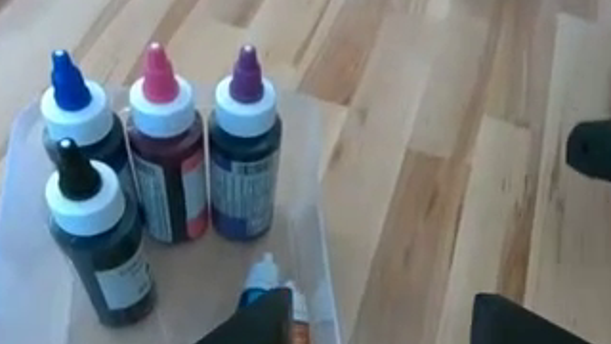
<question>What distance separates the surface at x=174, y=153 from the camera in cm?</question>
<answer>28.9</answer>
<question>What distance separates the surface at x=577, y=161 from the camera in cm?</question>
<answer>35.2</answer>
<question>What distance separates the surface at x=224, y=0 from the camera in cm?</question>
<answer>48.3</answer>
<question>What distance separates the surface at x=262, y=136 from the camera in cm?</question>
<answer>28.8</answer>
